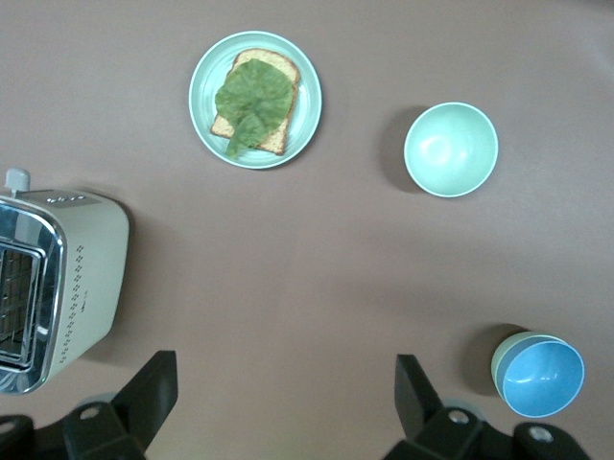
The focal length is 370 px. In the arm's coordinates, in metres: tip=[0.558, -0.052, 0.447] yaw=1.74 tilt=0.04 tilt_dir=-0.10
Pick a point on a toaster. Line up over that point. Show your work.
Toaster: pixel (62, 237)
Going straight down, the gripper lands at: (306, 237)
Offset right in the image ≈ -0.289 m
Offset up in the image ≈ 0.028 m
Image right, in the arm's axes = (cos(yaw), sin(yaw)) = (cos(1.74), sin(1.74)) = (-0.168, 0.986)
Image up, in the arm's axes = (-sin(yaw), cos(yaw)) = (-0.986, -0.168)
Move = offset right * image right + offset up * image up = -0.289 * (-0.168, 0.986) + 0.028 * (-0.986, -0.168) = (0.021, -0.290) m
Target = tip + move = (0.558, -0.052) + (0.021, -0.290) = (0.579, -0.342) m
Distance to move = sqrt(0.021^2 + (-0.290)^2) = 0.291 m
Lined up before the move (within 0.02 m)? 0.291 >= 0.02, so no
